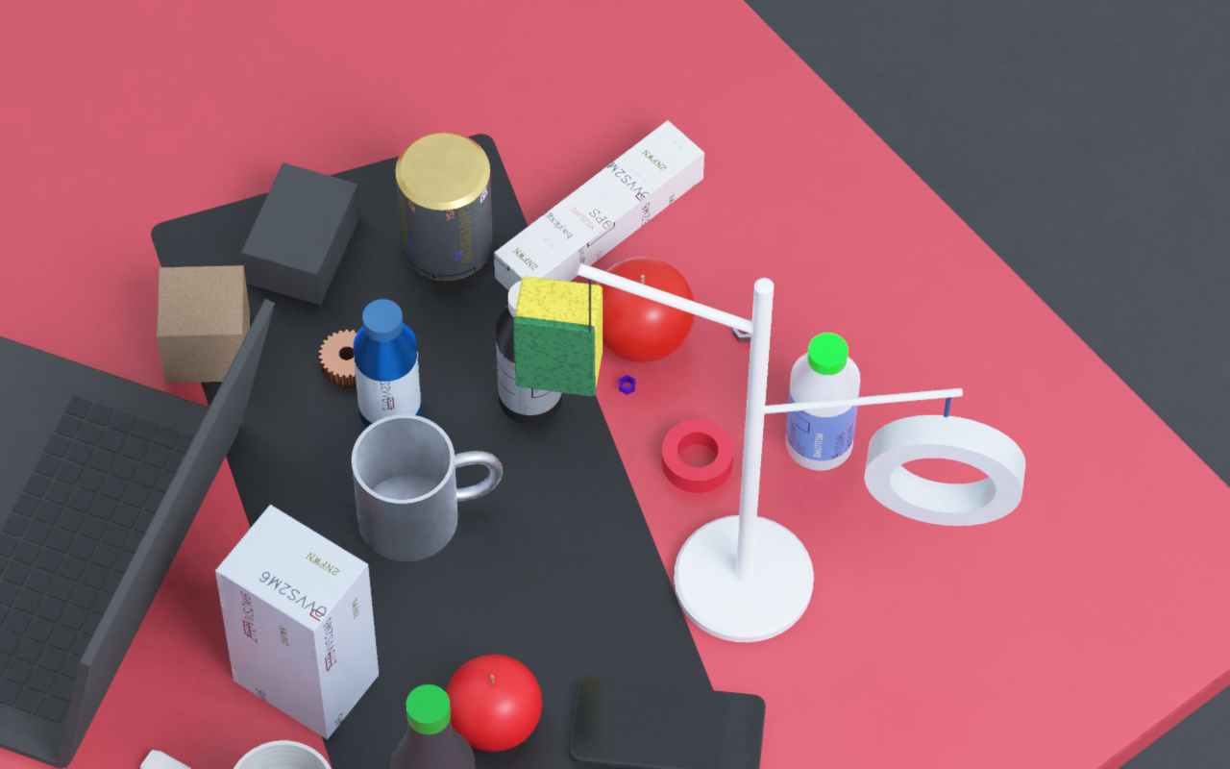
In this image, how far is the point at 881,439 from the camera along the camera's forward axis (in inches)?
111.44

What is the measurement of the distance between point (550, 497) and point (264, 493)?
22.2cm

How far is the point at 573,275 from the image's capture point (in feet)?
10.49

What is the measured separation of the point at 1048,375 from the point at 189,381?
2.228 feet

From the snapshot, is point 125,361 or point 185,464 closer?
point 185,464

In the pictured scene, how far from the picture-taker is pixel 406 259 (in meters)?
3.20

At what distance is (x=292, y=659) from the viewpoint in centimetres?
290.6

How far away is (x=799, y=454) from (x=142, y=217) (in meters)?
0.57

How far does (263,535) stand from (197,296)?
11.78 inches

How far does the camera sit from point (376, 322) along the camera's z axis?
301.6 cm

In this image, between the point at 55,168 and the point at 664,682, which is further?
the point at 55,168

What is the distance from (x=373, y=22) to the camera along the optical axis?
3.33 m

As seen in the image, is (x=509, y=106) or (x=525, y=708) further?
(x=509, y=106)

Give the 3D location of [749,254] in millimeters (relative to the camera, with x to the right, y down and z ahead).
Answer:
(108, -105, 3216)

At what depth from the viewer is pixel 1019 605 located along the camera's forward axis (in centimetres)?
305.1

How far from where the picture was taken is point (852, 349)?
317.0 cm

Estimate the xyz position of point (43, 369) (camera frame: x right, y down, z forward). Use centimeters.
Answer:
(-45.0, -1.2, 314.1)

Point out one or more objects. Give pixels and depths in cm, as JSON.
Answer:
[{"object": "mug", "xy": [411, 486], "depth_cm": 309.7}]
